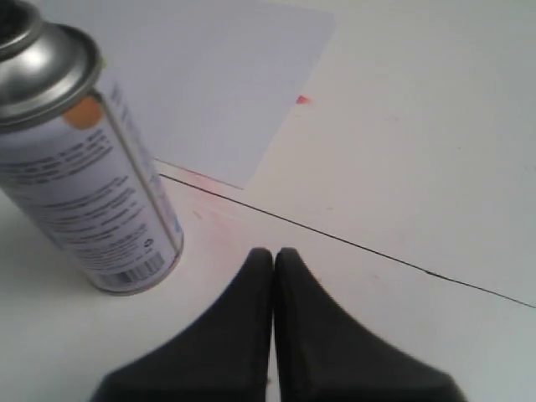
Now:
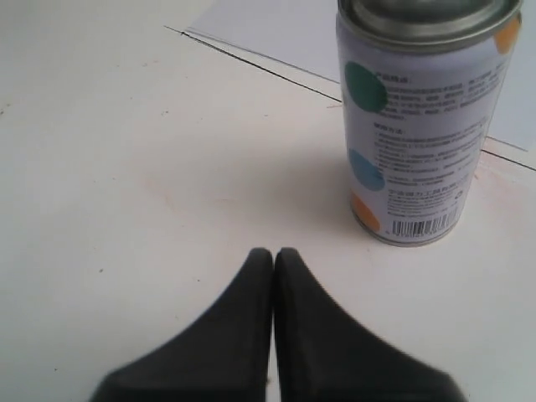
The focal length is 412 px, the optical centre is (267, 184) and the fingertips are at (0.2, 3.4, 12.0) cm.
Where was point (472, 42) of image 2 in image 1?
[36, 122]
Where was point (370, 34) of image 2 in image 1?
out of view
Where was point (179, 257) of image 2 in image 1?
out of view
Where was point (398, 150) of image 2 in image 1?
[44, 214]
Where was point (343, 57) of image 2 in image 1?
out of view
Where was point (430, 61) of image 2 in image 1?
[3, 140]
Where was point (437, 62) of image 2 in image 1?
[11, 140]
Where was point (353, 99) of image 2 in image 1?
out of view
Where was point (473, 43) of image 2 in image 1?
[38, 123]
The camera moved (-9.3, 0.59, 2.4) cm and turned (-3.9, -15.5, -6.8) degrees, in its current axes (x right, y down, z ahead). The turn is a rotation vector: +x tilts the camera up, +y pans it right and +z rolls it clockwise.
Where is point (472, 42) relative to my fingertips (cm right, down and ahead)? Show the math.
Match in image 1: (36, 122)
Lens distortion: small
Corrected for the turn = (36, 122) rotated by (3.9, 15.5, 6.8) degrees = (173, 82)
Parallax in x = 173 − 472 = -299 px
Pixels from centre = 173 − 267 = -94 px
Depth = (focal length × move right − pixels from centre × move ahead) ÷ parallax = (412 × (-9.3) − (-94) × 2.4) ÷ (-299) = (-3831.6 − (-225.6)) ÷ (-299) = -3606 ÷ (-299) = 12.1 cm
Right of the camera = (x − centre x) × depth ÷ focal length = (472 − 267) × 12.1 ÷ 412 = 6.0 cm
Down from the camera = (y − centre y) × depth ÷ focal length = (42 − 184) × 12.1 ÷ 412 = -4.2 cm
From the fingertips = (right, down, depth) − fingertips = (6.0, -4.2, 12.1) − (0.2, 3.4, 12.0) = (5.8, -7.6, 0.1) cm
Between the fingers? no
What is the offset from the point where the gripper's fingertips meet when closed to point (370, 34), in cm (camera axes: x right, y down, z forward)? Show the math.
Match in image 1: out of view, so can't triangulate
Depth ≈ 13.0 cm
Right of the camera = (x − centre x) × depth ÷ focal length = (370 − 267) × 13.0 ÷ 412 = 3.2 cm
Down from the camera = (y − centre y) × depth ÷ focal length = (34 − 184) × 13.0 ÷ 412 = -4.7 cm
From the fingertips = (right, down, depth) − fingertips = (3.2, -4.7, 13.0) − (0.2, 3.4, 12.0) = (3.0, -8.1, 1.0) cm
Between the fingers? no
